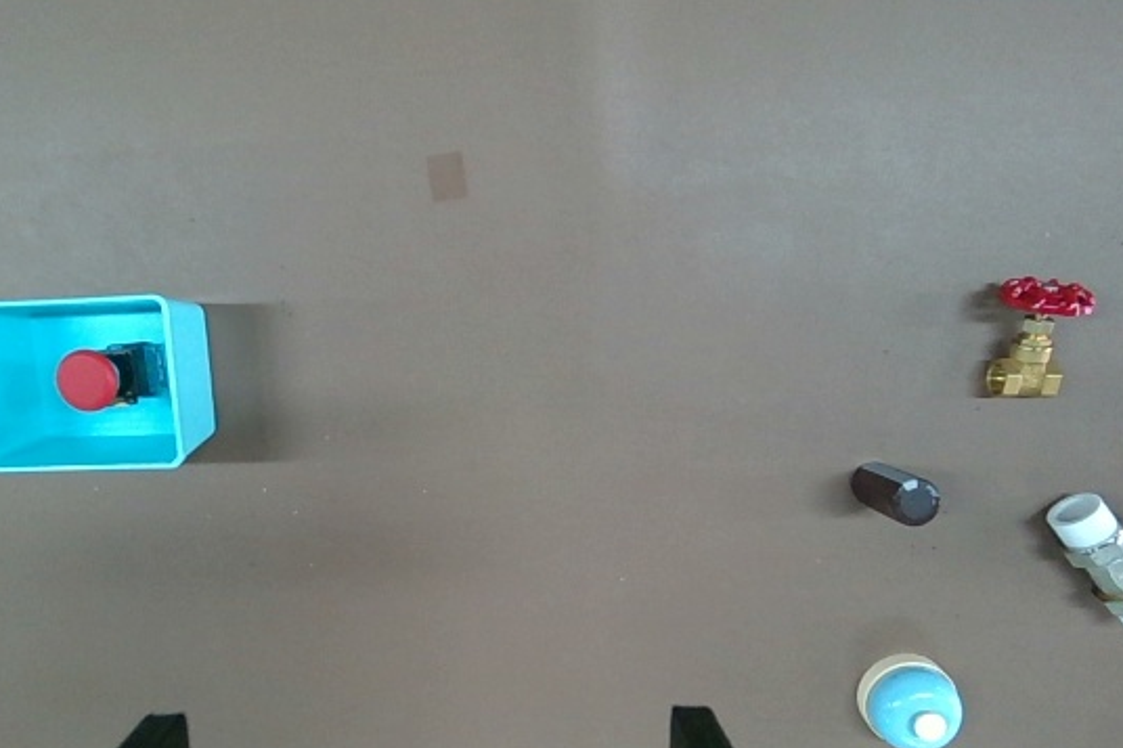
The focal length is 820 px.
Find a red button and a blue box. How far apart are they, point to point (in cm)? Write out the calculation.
Red button: at (86, 376), depth ≈ 49.2 cm
Blue box: at (7, 344), depth ≈ 54.1 cm
Offset in the image plane ≈ 8.2 cm
Depth offset = 54.1 - 49.2 = 4.9 cm
Total distance = √(offset in the image plane² + depth offset²) = √(8.2² + 4.9²) = 9.6 cm
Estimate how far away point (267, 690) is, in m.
0.606
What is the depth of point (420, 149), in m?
0.528
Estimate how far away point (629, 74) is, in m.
0.509
